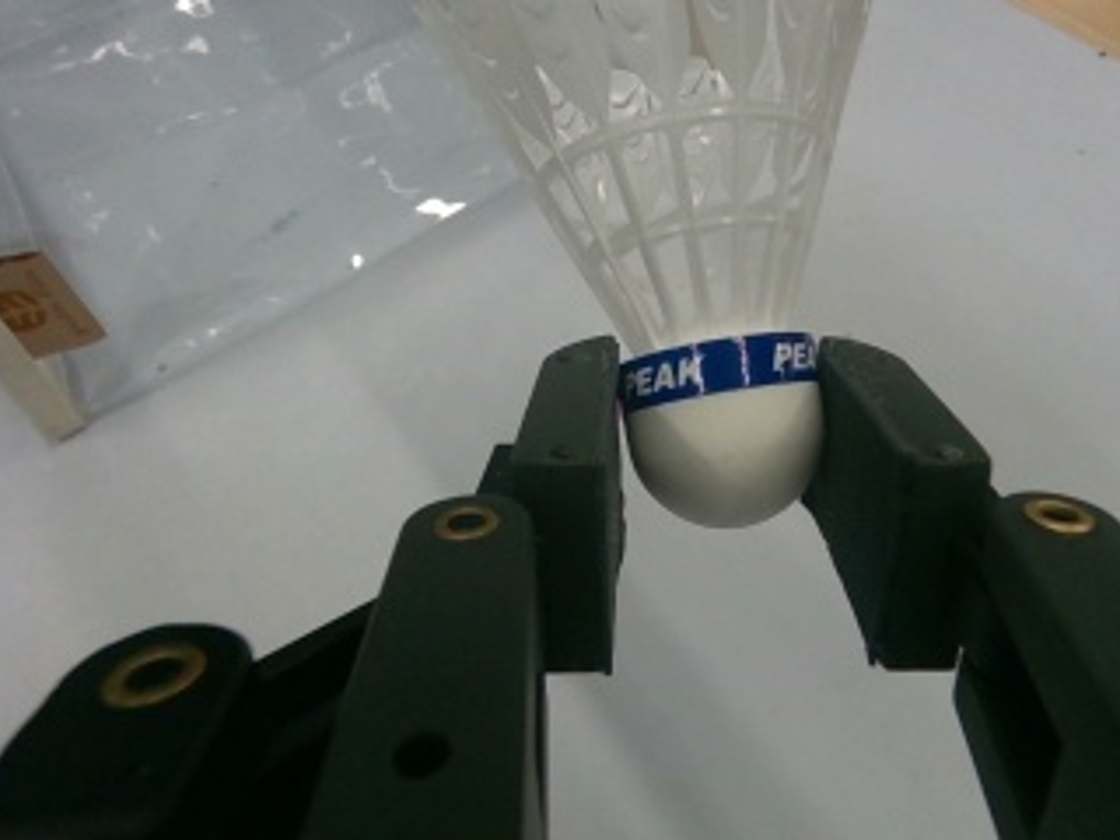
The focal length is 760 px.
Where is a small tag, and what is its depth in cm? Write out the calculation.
Pixel: (19, 281)
Opposite edges: (8, 323), (62, 278)
Span in the image = √((62 - 8)² + (323 - 278)²) = 70 px
Real span ≈ 1.8 cm
Distance = focal length · real span / span in the image = 760 · 1.8 / 70 = 19.5 cm
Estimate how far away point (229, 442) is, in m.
0.221
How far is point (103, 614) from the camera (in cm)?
19.8
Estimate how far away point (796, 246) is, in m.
0.100
